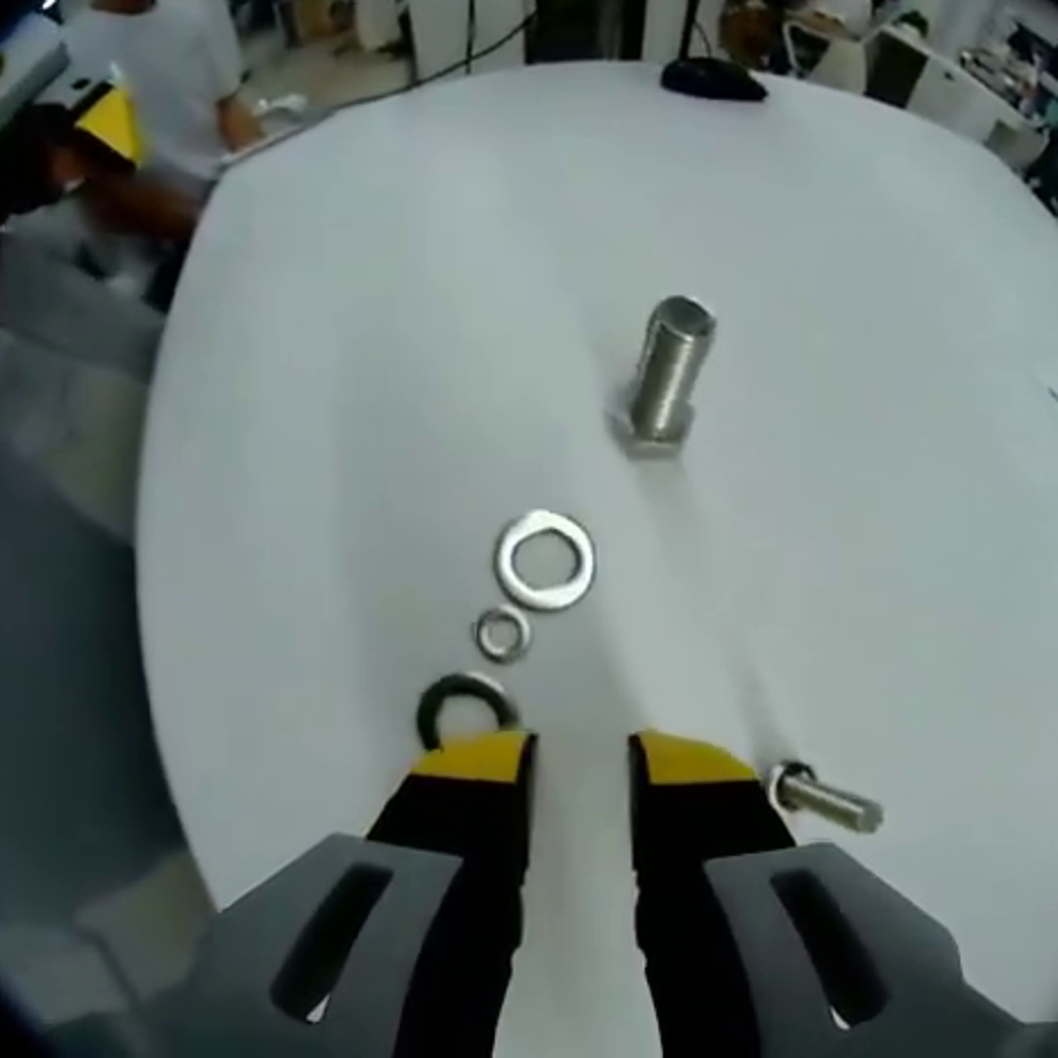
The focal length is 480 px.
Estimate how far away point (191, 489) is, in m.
0.175
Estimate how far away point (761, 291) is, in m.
0.208
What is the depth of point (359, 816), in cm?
13.8
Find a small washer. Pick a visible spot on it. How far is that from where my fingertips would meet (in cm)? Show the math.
Where the fingertips would meet: at (580, 745), depth ≈ 12.5 cm
Small washer: at (500, 650), depth ≈ 15.7 cm
Ahead = object depth - fingertip depth = 15.7 - 12.5 = 3.2 cm
Right of the fingertips ≈ -2.6 cm
Down from the fingertips ≈ -2.0 cm
Straight-line distance = sqrt(ahead^2 + right^2 + down^2) = sqrt(3.2^2 + (-2.6)^2 + (-2.0)^2) = 4.6 cm
